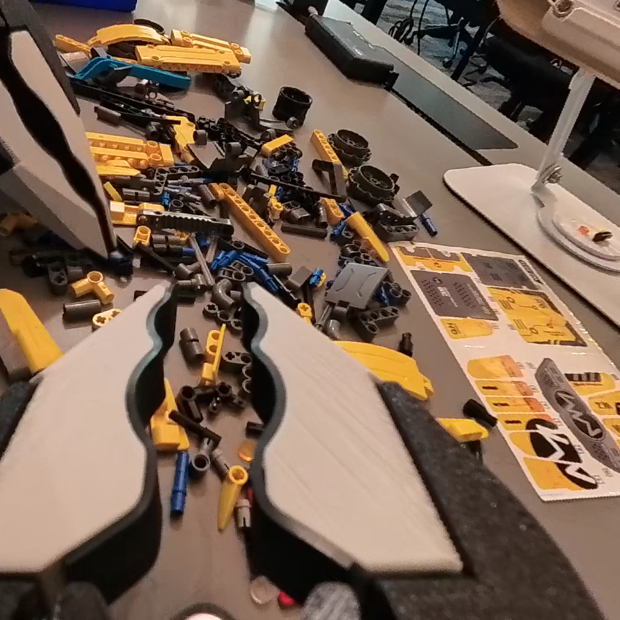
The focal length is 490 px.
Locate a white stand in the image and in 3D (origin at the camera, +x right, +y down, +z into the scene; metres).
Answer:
(578, 245), at (0.214, -0.051, 0.460)

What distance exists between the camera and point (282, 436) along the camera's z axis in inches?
3.28

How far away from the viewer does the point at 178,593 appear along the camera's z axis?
150 millimetres

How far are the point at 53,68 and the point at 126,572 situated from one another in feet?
0.757

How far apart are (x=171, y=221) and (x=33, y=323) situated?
0.108 meters

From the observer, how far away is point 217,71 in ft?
1.400

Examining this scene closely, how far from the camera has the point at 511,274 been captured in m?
0.400

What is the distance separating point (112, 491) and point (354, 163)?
394 mm

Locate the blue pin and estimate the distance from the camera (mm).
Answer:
[179,486], 170 mm

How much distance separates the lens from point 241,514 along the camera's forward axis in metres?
0.174

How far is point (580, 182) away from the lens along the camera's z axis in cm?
61.6

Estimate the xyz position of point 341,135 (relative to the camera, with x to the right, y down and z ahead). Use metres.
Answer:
(0.021, -0.147, 0.438)

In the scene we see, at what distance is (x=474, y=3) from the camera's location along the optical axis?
1856 millimetres

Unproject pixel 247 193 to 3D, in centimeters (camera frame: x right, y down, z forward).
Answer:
(-4.3, -7.5, 31.8)

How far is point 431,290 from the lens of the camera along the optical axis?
34.2 centimetres

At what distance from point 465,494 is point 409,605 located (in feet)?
0.071

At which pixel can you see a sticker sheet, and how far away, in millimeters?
(528, 372), 319 millimeters
